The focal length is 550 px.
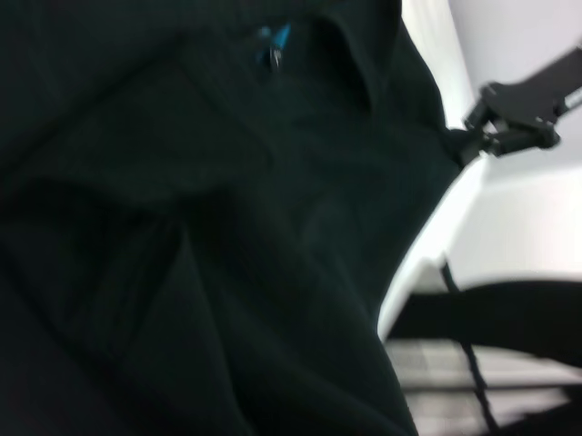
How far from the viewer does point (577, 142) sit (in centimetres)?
93.1

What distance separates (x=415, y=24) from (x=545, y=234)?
580 millimetres

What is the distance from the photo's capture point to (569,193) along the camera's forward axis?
3.258ft

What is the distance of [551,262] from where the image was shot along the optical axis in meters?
1.030

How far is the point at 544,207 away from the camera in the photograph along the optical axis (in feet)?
3.342

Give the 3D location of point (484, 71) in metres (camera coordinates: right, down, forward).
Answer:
(0.296, -0.223, 0.831)

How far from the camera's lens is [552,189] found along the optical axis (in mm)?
1002

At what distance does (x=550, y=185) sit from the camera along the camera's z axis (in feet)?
3.285

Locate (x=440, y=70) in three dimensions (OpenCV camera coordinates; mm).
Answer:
(193, -188, 692)

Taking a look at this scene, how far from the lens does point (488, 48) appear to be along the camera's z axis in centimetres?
81.6

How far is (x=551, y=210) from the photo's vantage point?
1014 mm

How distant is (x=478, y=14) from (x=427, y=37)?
0.643 feet

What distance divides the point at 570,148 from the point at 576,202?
106 mm

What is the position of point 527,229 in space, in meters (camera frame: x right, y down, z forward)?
(0.451, 0.015, 1.038)

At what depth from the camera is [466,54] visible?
831mm
